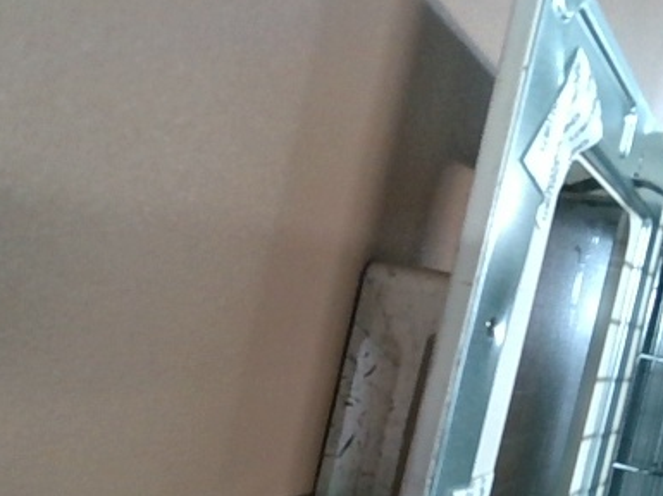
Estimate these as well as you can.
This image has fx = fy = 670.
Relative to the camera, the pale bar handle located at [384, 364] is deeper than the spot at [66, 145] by 6.0 cm.
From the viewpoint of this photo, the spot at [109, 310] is 11.3 cm away.
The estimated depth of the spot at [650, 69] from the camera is 38.7 cm.
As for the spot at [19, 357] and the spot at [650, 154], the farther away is the spot at [650, 154].
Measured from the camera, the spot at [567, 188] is 21.2 cm away.
